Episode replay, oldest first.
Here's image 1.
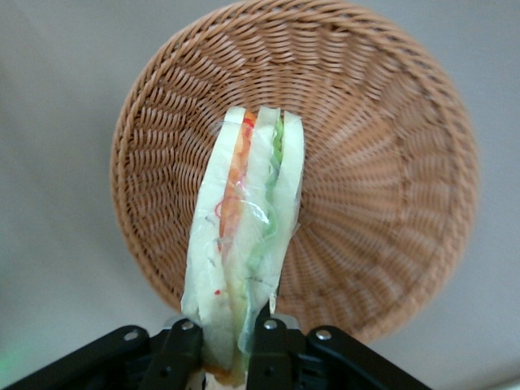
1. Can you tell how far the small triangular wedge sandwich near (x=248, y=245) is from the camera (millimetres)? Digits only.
130
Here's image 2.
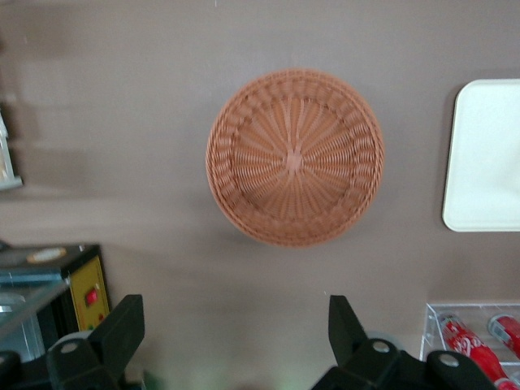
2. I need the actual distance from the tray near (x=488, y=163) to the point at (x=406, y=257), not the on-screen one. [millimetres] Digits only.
222
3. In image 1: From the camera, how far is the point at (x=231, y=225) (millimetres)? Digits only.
132
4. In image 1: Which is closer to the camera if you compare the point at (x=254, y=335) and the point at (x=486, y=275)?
point at (x=254, y=335)
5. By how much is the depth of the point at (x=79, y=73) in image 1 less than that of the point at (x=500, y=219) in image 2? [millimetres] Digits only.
259
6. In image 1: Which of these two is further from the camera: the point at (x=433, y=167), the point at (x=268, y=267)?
point at (x=433, y=167)
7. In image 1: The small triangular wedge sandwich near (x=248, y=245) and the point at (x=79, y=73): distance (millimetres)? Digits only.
305
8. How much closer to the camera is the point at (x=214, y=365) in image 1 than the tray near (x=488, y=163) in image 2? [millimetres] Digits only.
442
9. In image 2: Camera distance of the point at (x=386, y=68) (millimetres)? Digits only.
533
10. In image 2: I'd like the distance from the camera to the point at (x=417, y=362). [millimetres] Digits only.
103
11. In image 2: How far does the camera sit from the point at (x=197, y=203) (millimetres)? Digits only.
598
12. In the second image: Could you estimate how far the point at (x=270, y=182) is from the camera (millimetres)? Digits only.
573
